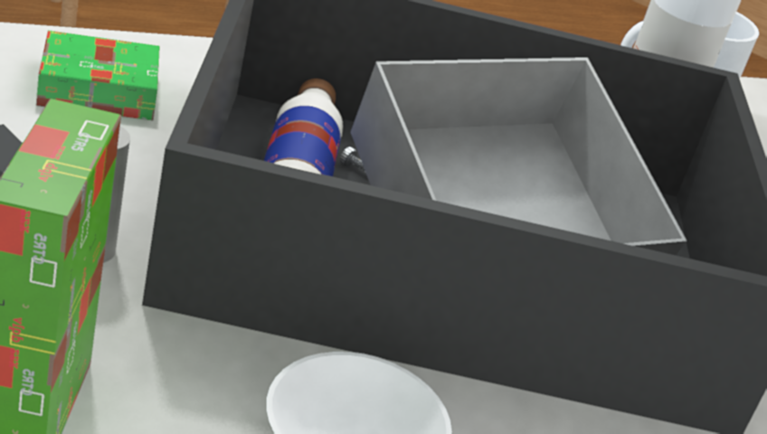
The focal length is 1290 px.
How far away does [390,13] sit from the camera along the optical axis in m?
1.012

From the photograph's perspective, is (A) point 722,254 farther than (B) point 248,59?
No

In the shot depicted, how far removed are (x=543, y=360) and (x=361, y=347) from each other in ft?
0.382

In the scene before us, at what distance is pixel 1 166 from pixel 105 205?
0.207 m

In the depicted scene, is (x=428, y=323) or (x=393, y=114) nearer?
(x=428, y=323)

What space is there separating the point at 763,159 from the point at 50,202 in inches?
20.96

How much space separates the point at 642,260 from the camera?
774mm

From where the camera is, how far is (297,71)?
1.046 metres

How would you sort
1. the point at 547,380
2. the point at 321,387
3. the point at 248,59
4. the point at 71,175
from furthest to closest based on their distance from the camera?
the point at 248,59
the point at 547,380
the point at 321,387
the point at 71,175

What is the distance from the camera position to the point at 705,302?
787 millimetres

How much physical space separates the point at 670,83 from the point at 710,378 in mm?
296

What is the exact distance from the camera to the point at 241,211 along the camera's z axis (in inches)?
30.55

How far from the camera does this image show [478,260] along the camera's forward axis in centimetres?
78.3

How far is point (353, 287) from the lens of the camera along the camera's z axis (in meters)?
0.801

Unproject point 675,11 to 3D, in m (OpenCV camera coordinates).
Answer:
(0.241, -0.170, 1.061)

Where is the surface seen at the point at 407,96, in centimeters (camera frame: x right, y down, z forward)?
(1.8, -8.9, 94.5)

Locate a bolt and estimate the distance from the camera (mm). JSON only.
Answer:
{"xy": [351, 158], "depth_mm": 1002}

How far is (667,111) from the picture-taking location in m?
1.040
